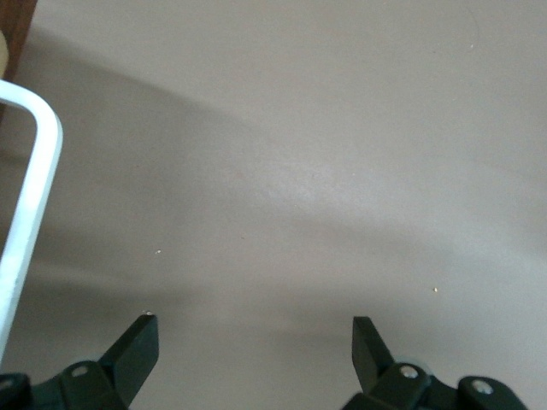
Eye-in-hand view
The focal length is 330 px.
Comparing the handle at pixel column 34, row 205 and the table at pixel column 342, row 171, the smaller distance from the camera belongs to the handle.
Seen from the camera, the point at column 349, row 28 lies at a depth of 350 mm.
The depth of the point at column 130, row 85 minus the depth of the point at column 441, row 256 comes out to -107 mm.
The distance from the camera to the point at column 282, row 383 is 328 mm.
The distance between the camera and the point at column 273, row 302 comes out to 324 mm.
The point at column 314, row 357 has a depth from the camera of 338 mm.
